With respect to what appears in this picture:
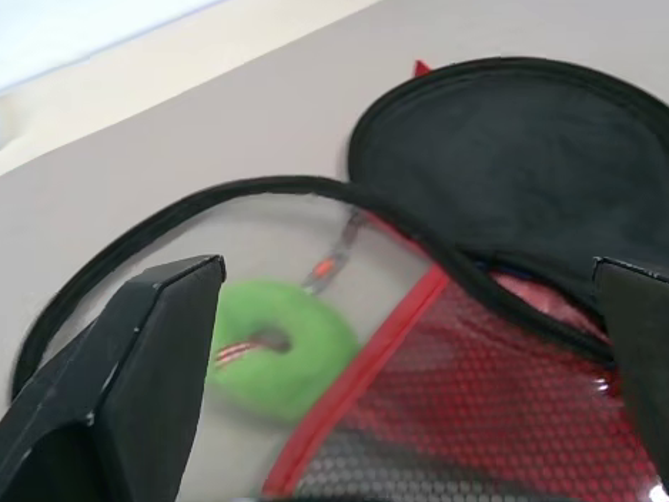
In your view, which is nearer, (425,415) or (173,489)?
(173,489)

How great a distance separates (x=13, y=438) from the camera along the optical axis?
6.0cm

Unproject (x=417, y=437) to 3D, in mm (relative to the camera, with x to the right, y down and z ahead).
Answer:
(27, 60, 185)

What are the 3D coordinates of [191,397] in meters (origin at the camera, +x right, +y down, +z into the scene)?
(-0.021, 0.022, 0.087)

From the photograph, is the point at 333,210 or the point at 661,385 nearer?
the point at 661,385

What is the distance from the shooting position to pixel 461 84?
362 mm

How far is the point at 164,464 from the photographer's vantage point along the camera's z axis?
75 mm

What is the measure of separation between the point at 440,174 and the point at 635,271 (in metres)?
0.214

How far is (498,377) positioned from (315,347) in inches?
2.69

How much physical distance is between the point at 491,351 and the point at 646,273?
12.5cm

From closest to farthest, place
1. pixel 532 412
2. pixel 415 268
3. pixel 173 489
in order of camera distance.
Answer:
pixel 173 489 → pixel 532 412 → pixel 415 268

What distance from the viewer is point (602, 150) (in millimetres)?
283

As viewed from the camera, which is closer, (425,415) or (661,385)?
(661,385)

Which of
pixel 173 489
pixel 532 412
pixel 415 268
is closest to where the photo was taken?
pixel 173 489

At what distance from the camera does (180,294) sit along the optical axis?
83mm

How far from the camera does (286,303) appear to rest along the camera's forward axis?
0.238 metres

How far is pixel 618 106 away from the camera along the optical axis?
0.311 meters

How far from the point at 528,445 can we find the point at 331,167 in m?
0.214

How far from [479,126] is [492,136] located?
1.4 cm

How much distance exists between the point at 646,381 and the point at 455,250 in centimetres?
15.7

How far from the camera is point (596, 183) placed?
0.265 meters

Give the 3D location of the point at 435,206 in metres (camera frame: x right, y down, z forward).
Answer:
(0.050, -0.022, 0.279)

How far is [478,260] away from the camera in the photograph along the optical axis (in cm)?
23.9
